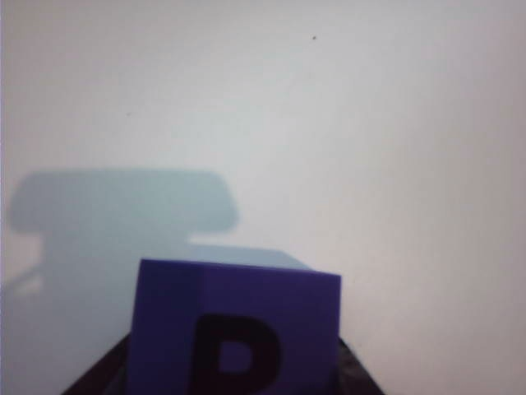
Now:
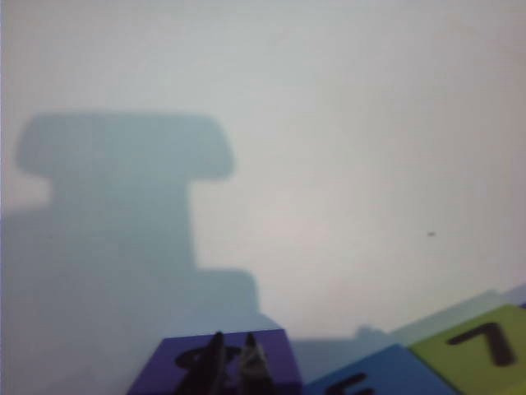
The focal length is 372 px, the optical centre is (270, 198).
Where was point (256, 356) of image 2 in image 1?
on the gripper
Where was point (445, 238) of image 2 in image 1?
out of view
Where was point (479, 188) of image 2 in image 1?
out of view
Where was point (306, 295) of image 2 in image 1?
out of view
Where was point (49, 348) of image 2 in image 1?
out of view
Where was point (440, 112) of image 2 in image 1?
out of view
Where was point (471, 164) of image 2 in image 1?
out of view
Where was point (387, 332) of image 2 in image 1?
out of view
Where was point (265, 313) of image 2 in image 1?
out of view
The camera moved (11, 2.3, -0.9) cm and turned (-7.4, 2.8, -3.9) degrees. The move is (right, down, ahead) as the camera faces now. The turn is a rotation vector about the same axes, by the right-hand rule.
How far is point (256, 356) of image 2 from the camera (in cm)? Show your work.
Same point in image 1: it moves with the camera, so can't triangulate
Estimated depth ~ 8.5 cm
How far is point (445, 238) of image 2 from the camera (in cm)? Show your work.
Same point in image 1: out of view, so can't triangulate
Estimated depth ~ 16.3 cm
